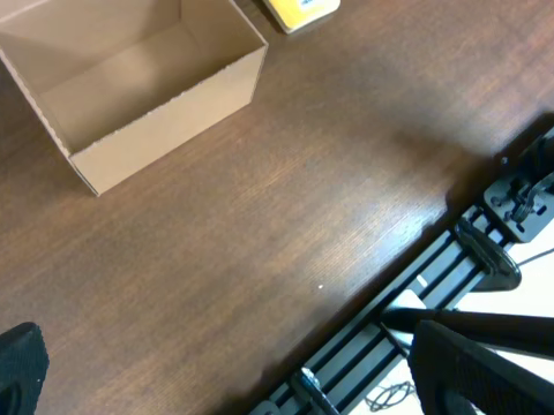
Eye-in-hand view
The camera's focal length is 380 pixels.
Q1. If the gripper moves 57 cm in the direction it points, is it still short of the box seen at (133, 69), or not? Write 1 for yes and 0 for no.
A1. 0

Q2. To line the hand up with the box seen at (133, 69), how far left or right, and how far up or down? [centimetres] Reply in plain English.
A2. 11.0 cm to the left and 2.8 cm up in the gripper's own frame.

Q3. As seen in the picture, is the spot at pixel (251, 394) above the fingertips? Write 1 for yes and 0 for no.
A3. 0.

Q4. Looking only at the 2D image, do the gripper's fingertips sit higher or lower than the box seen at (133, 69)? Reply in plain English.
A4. In the 2D image, the gripper's fingertips appear lower than the box seen at (133, 69).

